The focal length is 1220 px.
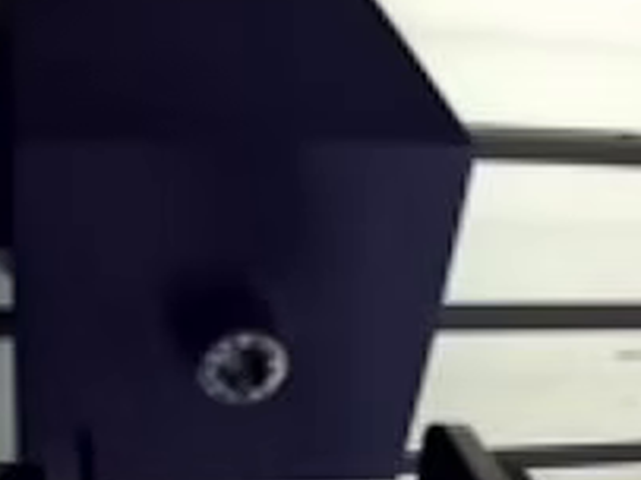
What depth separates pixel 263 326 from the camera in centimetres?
20.4

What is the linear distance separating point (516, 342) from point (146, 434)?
0.432 feet

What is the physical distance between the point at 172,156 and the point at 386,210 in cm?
3.7

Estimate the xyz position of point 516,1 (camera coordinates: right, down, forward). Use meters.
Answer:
(0.044, -0.052, 0.262)

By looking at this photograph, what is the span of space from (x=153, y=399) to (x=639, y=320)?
164mm

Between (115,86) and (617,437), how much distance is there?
207 mm

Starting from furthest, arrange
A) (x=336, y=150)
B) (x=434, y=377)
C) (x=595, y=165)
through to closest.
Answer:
(x=434, y=377) > (x=595, y=165) > (x=336, y=150)

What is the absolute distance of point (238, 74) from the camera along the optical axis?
0.684ft

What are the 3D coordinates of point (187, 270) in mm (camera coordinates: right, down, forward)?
(-22, 5, 198)

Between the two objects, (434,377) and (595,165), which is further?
(434,377)

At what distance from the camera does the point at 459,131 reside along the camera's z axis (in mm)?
202

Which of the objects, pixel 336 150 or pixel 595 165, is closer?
pixel 336 150

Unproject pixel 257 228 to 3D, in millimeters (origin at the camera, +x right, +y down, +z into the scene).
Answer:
(-10, -2, 197)

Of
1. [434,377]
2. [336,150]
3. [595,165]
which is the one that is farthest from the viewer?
[434,377]

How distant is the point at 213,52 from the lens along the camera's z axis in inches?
8.48

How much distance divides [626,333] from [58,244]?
18.5cm

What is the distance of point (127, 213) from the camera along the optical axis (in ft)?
0.62

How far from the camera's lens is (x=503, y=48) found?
0.27m

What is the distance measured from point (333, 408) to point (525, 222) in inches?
3.78

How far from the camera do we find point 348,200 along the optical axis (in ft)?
0.65

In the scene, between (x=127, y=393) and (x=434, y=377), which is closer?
(x=127, y=393)

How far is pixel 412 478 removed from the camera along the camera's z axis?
0.34 metres

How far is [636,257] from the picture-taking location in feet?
1.01
